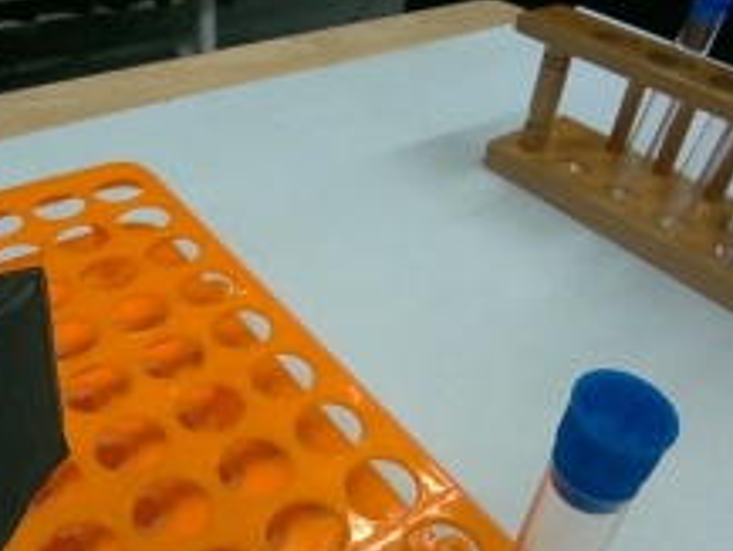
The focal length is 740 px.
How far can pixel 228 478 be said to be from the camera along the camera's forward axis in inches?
7.26

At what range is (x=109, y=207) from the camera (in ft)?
0.854

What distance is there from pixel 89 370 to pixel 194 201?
0.549 ft

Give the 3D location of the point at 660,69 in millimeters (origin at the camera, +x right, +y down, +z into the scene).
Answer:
(127, -89, 321)

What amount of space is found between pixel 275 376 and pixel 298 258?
0.123 metres

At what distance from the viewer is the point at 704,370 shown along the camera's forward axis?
0.979 ft

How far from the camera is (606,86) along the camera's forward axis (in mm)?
519

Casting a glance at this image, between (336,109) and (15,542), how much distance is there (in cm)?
33.6

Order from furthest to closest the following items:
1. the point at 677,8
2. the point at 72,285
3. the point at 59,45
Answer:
the point at 59,45, the point at 677,8, the point at 72,285

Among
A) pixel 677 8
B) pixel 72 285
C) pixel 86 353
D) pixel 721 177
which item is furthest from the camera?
pixel 677 8

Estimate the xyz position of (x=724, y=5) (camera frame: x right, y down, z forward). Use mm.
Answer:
(146, -111, 304)

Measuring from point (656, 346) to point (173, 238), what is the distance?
19.9 cm

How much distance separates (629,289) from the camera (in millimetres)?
336

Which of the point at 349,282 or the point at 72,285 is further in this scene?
the point at 349,282

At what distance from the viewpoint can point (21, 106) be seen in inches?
17.93

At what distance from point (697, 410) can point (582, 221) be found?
124 millimetres

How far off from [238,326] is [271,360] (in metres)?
0.021

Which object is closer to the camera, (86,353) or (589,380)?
(589,380)

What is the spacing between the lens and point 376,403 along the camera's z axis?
7.89 inches

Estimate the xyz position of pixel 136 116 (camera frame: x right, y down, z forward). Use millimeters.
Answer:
(-133, -92, 418)

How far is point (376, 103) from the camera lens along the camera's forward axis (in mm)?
462

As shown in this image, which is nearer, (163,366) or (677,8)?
(163,366)

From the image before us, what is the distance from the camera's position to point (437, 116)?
1.496 ft
